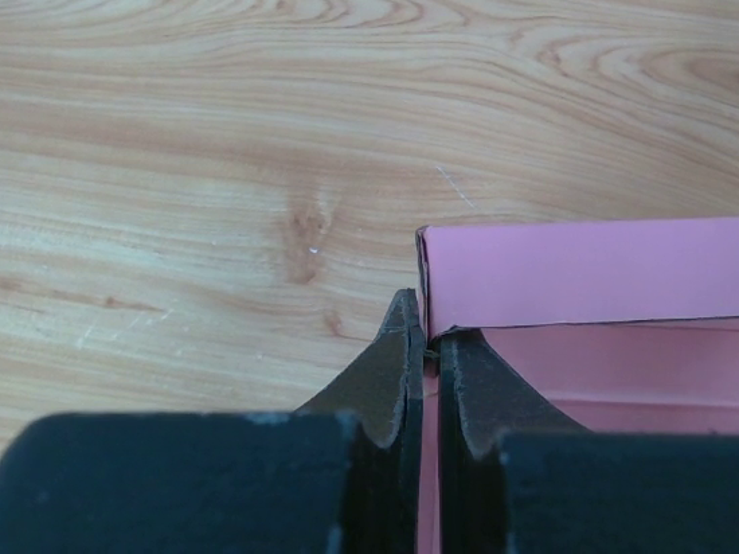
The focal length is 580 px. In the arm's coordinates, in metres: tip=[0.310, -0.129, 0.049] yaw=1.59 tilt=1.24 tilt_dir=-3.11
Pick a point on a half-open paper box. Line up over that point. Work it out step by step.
Half-open paper box: pixel (671, 346)
Going straight down, the gripper lands at: (432, 304)
Error right in the picture ≈ 0.075 m
Error up in the picture ≈ -0.003 m
Picture right, in the arm's axes = (cos(yaw), sin(yaw)) = (cos(1.59), sin(1.59)) = (-0.019, 1.000)
Picture up, in the arm's axes = (-sin(yaw), cos(yaw)) = (-1.000, -0.019)
Move = error right * picture right + error up * picture up = 0.075 * (-0.019, 1.000) + (-0.003) * (-1.000, -0.019) = (0.002, 0.075) m
New position = tip + move = (0.310, -0.129) + (0.002, 0.075) = (0.312, -0.054) m
Distance to move = sqrt(0.002^2 + 0.075^2) = 0.075 m
Lined up before moving (within 0.02 m)? 0.075 >= 0.02, so no
